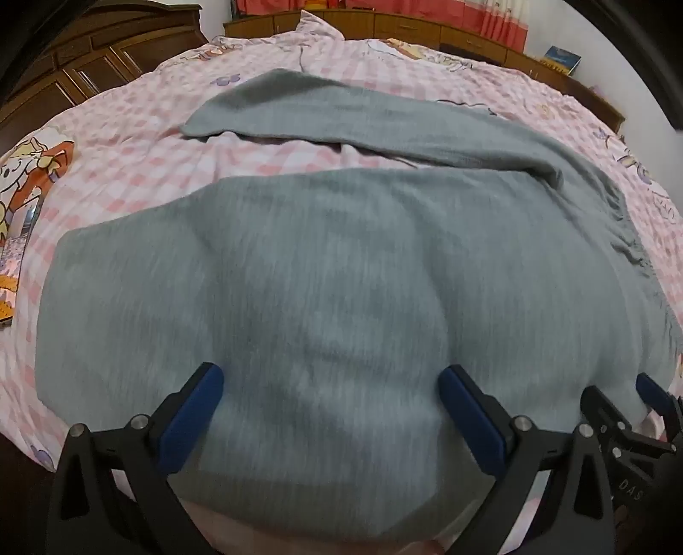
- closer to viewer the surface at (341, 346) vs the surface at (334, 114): The surface at (341, 346)
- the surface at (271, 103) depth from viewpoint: 26.6 cm
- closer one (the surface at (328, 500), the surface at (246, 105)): The surface at (328, 500)
